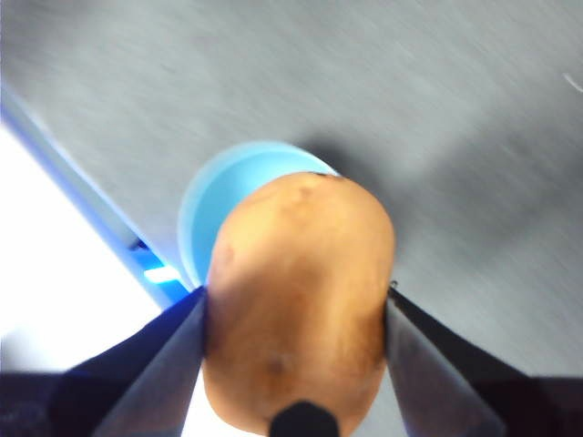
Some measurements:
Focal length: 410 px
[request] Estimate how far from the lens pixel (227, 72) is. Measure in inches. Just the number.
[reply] 12.6
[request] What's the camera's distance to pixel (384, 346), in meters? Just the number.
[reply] 0.122
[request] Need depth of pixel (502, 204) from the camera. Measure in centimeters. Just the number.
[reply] 29.6
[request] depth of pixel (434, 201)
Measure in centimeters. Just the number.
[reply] 30.3
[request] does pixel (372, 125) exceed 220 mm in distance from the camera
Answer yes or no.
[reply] Yes.
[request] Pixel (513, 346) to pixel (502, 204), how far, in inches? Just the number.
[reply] 4.1
